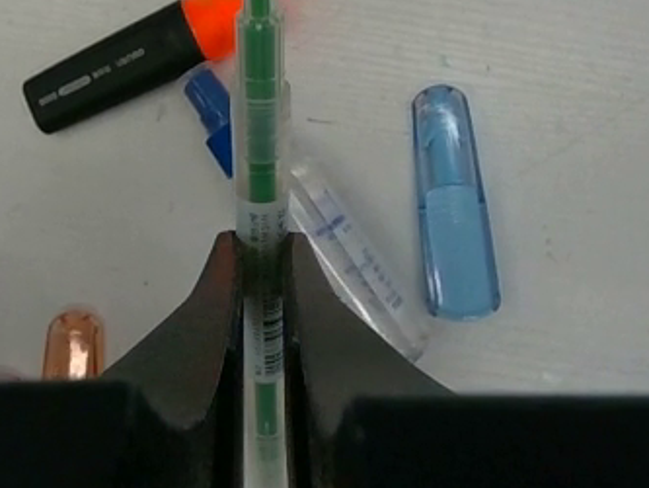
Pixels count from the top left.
<question>How wide should I open the fingers to get around the blue eraser, in m?</question>
<answer>A grasp on the blue eraser requires a jaw opening of about 0.024 metres.</answer>
<question>I'm wondering how far the thin green pen at x=260, y=92 is from the blue eraser at x=455, y=200. Measure in m.</question>
<answer>Measured point to point, the blue eraser and the thin green pen are 0.166 metres apart.</answer>
<question>How long is the blue eraser please, in m?</question>
<answer>Judging from the image, the blue eraser is about 0.084 metres long.</answer>
<question>Work out how far the thin green pen is from the camera's viewpoint. Measure in m.</question>
<answer>The thin green pen sits 0.126 metres from the camera.</answer>
<question>What distance is there between the glue bottle at x=342, y=233 and the orange-capped highlighter at x=152, y=63, in m?</question>
<answer>In the real scene, the glue bottle and the orange-capped highlighter are separated by 0.095 metres, point to point.</answer>
